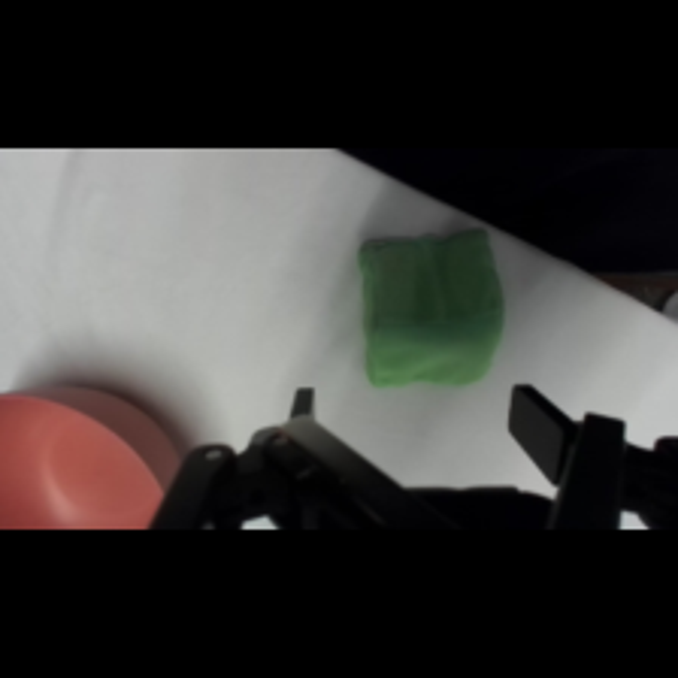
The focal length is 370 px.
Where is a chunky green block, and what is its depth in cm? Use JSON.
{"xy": [434, 307], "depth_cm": 20.5}
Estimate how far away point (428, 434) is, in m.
0.27
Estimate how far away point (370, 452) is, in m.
0.27
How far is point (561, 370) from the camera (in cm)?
25.0
